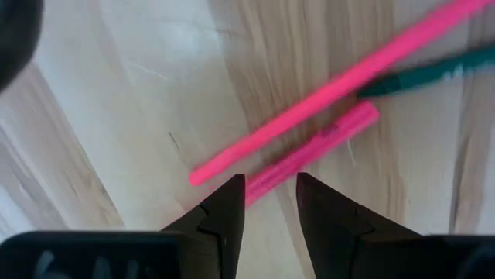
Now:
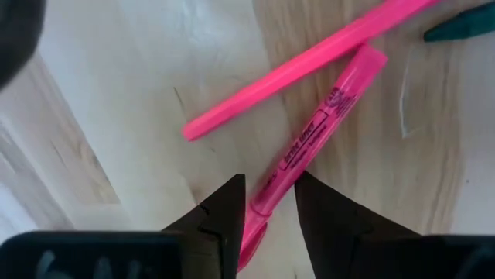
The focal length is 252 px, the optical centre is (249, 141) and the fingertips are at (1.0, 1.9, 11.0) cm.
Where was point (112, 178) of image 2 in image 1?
[117, 205]
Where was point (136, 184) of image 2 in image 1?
[138, 209]
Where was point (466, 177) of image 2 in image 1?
[408, 198]
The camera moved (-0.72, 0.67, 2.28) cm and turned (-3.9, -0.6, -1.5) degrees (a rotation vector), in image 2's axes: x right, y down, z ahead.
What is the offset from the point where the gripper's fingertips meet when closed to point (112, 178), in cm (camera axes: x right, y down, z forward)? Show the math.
In image 1: (117, 205)
Lens distortion: small
With the camera's turn undone = (117, 205) rotated by (3.9, 0.6, 1.5) degrees = (121, 183)
Disparity in x = 121 - 112 = 9 px, too small to triangulate
Depth by eye ≈ 12.7 cm
Right of the camera = (x - centre x) × depth / focal length = (112 - 249) × 12.7 / 252 = -6.9 cm
Down from the camera = (y - centre y) × depth / focal length = (178 - 141) × 12.7 / 252 = 1.9 cm
Offset = (right, down, depth) - fingertips = (-6.9, 1.9, 12.7) - (1.0, 1.9, 11.0) = (-7.9, 0.0, 1.7) cm
Between the fingers? no
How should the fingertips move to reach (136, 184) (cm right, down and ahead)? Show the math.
In image 1: (138, 209)
Lens distortion: small
With the camera's turn undone = (138, 209) rotated by (3.9, 0.6, 1.5) degrees = (141, 188)
Disparity in x = 141 - 136 = 5 px, too small to triangulate
Depth by eye ≈ 12.5 cm
Right of the camera = (x - centre x) × depth / focal length = (136 - 249) × 12.5 / 252 = -5.6 cm
Down from the camera = (y - centre y) × depth / focal length = (184 - 141) × 12.5 / 252 = 2.1 cm
Offset = (right, down, depth) - fingertips = (-5.6, 2.1, 12.5) - (1.0, 1.9, 11.0) = (-6.6, 0.2, 1.5) cm
Between the fingers? no
